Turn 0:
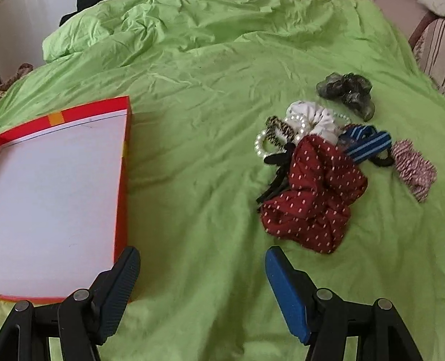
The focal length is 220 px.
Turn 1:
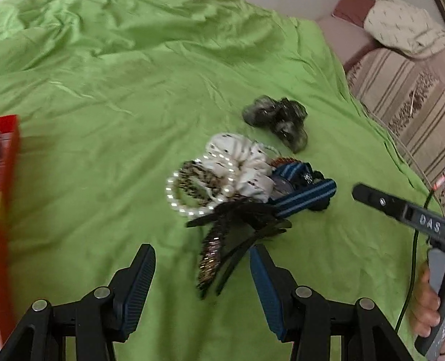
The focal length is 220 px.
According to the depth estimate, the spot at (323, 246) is 20.9 centimeters from the camera.
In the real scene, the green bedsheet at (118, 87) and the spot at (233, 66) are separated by 28.4 centimeters, point to point.
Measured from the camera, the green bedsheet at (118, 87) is 28.1 centimeters away.
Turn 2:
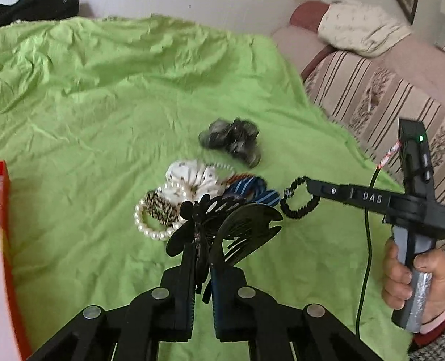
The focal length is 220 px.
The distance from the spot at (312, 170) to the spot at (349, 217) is 12.4 centimeters.
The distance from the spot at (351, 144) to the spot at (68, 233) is 70.5 centimeters.
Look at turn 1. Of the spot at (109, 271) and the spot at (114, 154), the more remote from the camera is the spot at (114, 154).
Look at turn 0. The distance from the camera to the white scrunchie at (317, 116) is 24.0 centimeters.
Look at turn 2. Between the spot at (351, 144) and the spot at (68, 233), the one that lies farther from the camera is the spot at (351, 144).
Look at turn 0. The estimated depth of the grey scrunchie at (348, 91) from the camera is 29.3 centimeters.
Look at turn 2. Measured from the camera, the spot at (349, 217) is 34.6 centimeters away.
